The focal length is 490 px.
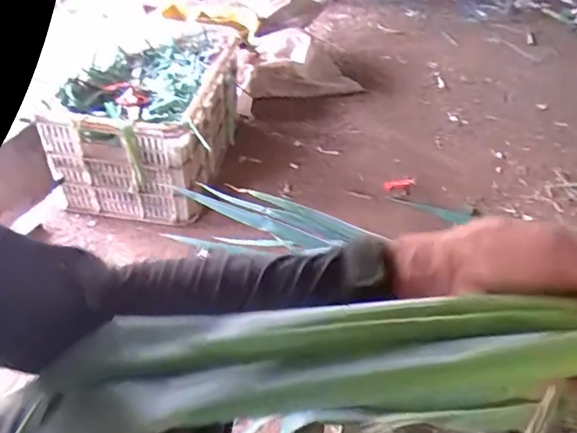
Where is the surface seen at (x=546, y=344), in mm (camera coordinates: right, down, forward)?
(121, 60, 230)

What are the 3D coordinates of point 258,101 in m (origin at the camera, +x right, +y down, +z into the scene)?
(-0.112, -0.430, 1.832)

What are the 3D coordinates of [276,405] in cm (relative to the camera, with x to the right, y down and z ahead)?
(-0.5, 8.4, 21.9)

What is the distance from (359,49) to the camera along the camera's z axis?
2.210 m

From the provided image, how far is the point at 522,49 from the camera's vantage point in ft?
8.111

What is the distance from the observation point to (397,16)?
245.0 centimetres

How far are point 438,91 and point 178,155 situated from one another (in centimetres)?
126.4

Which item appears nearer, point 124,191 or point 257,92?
point 124,191

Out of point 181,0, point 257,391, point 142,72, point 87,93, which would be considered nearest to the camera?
point 257,391

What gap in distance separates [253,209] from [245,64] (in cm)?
92.1

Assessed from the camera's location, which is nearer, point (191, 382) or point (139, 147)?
point (191, 382)

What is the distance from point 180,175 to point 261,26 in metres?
1.178

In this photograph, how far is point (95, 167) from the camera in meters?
1.265

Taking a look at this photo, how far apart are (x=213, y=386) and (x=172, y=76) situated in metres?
1.361

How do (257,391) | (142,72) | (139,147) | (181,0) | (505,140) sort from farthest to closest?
(181,0)
(505,140)
(142,72)
(139,147)
(257,391)

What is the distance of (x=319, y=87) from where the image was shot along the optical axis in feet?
6.218

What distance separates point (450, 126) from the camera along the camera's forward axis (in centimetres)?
189.7

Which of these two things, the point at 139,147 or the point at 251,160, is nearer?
the point at 139,147

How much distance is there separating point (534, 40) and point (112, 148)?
84.96 inches

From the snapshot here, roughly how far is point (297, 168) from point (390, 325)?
1.359 metres

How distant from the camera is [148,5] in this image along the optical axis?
8.011ft

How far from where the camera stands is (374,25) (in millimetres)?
2519

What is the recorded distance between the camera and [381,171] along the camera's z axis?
170.2cm
